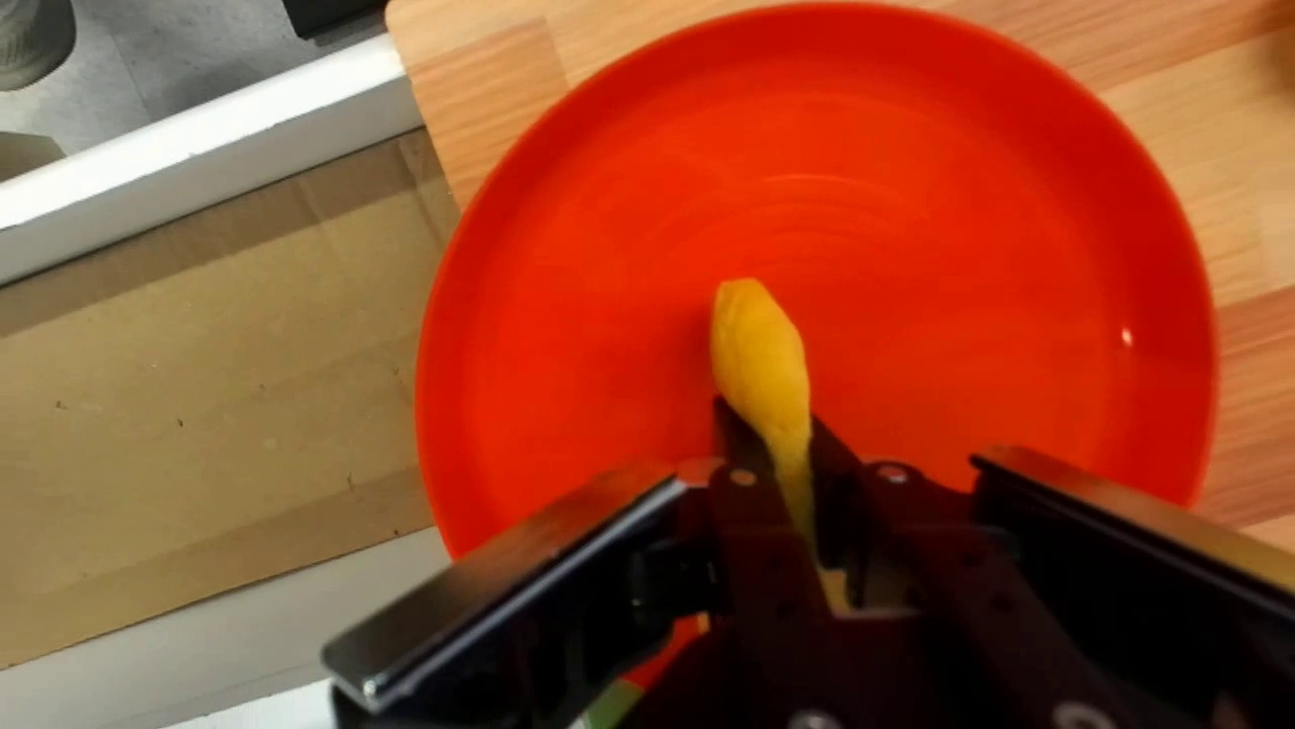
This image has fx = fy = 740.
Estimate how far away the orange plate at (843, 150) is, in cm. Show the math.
Actual size: about 16.7 cm
Edges: (433, 293), (1193, 240)
Size in the image = sqrt((1193 - 433)^2 + (293 - 240)^2) = 762 px
Depth = focal length * actual size / size in the image = 740 * 16.7 / 762 = 16.2 cm
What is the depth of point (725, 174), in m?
0.179
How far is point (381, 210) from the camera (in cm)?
28.3
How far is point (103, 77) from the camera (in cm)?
75.0
